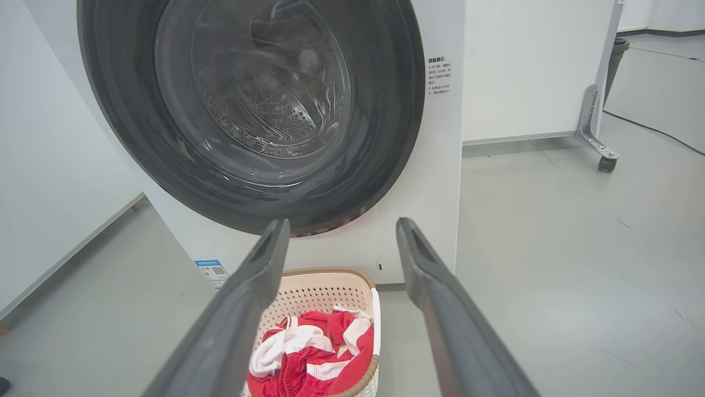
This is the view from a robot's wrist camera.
Prompt: Could you estimate how far the spot at (50, 208) is from the camera, in cm? Return JSON.
Response: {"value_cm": 87.8}

Prompt: What's the range from the camera to the spot at (87, 353), in cm? Return JSON.
Response: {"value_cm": 70.4}

Prompt: What distance separates the spot at (365, 90) from the camera, in cm? Return JSON.
Response: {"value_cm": 39.0}

Prompt: Give the depth of the spot at (330, 177) relative to the camera. I need it in cm. Return JSON.
Response: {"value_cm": 47.2}

Prompt: Need depth of the spot at (93, 228) from the camera. I need it in cm. Return JSON.
Response: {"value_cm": 102.0}

Prompt: Need depth of the spot at (491, 152) from the camera. I need it in cm. Return JSON.
Response: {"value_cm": 115.2}

